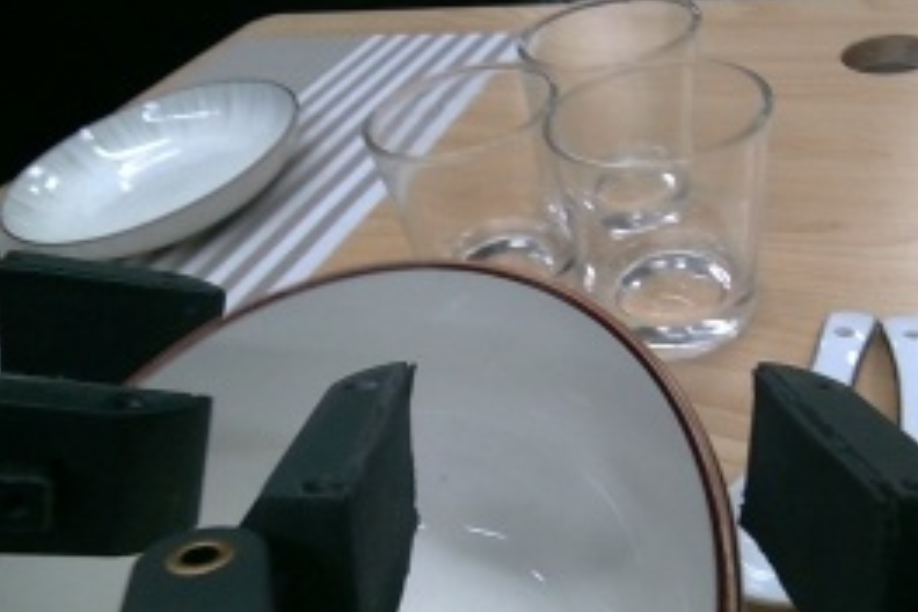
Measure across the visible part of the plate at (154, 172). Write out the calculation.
Physical size ≈ 17.2 cm
Opposite edges: (11, 238), (297, 111)
Size in the image = sqrt((297 - 11)^2 + (238 - 111)^2) = 313 px
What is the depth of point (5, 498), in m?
0.09
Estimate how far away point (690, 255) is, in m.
0.24
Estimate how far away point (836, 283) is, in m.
0.29
